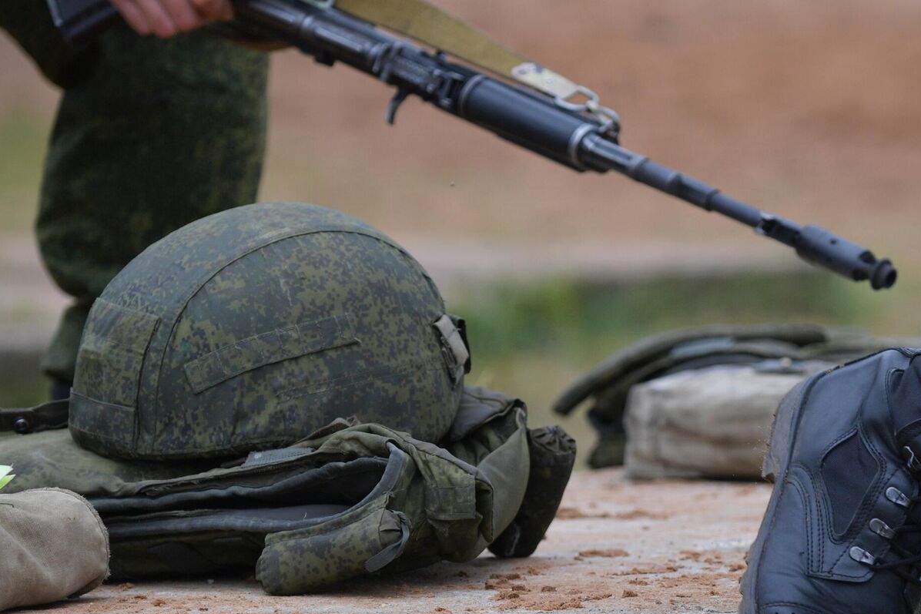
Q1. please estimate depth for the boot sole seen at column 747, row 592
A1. Around 154.3 centimeters.

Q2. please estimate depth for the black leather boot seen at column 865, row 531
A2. Around 155.2 centimeters.

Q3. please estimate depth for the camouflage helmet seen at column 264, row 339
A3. Around 174.3 centimeters.

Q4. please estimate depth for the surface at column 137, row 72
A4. Around 255.0 centimeters.

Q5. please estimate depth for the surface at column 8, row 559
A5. Around 157.6 centimeters.

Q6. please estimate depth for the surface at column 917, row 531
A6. Around 156.2 centimeters.

